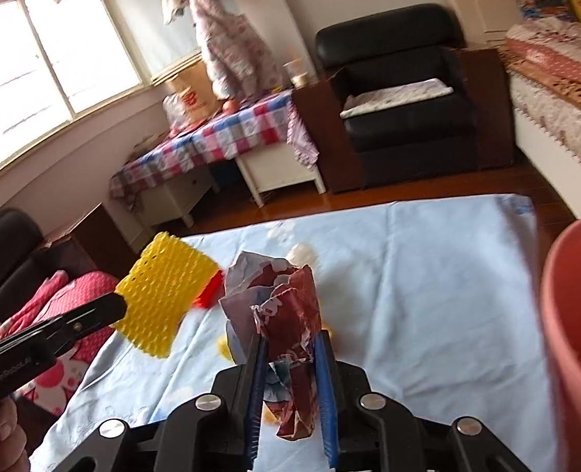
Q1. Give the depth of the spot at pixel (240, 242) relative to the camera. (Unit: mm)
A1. Its depth is about 456mm.

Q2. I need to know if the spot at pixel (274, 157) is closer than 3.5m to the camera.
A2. yes

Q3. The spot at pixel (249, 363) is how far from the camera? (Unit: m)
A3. Roughly 0.095m from the viewpoint.

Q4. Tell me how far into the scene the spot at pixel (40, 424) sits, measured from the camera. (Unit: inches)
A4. Around 22.6in.

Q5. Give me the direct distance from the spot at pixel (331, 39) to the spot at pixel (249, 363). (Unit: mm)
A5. Close to 1890mm.

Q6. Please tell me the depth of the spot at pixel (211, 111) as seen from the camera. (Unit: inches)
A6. About 69.5in from the camera.

